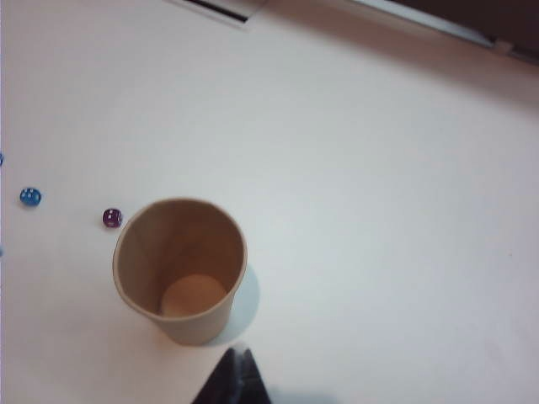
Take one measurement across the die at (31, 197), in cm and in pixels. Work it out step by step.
Physical span ≈ 1.6 cm
Opposite edges: (21, 192), (39, 201)
Span in pixels = √((39 - 21)² + (201 - 192)²) = 20 px
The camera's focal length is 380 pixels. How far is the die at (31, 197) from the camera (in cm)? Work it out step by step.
Distance = focal length · physical span / span in pixels = 380 · 1.6 / 20 = 30.4 cm
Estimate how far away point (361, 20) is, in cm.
53.8
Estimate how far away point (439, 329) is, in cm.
29.9
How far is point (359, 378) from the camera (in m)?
0.27
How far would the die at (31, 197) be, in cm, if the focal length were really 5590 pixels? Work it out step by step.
Distance = focal length · physical span / span in pixels = 5590 · 1.6 / 20 = 447.2 cm
